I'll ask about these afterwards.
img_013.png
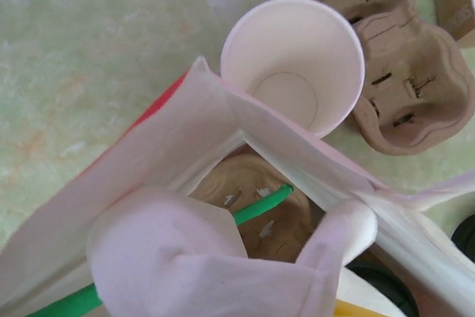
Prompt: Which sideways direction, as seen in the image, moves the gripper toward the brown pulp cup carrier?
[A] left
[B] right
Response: B

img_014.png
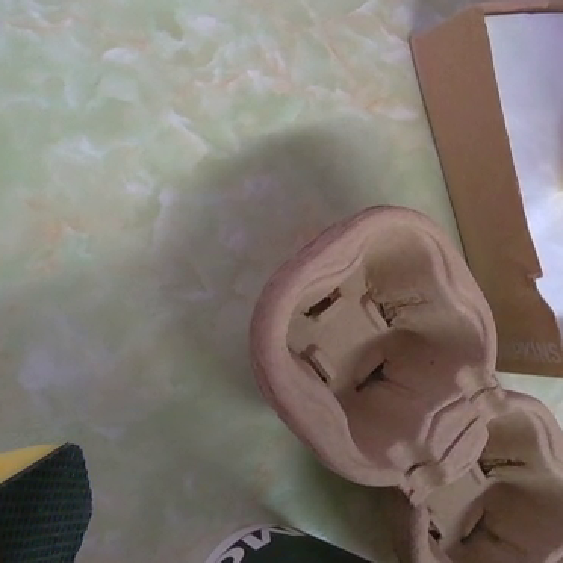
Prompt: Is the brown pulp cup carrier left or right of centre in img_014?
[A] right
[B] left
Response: A

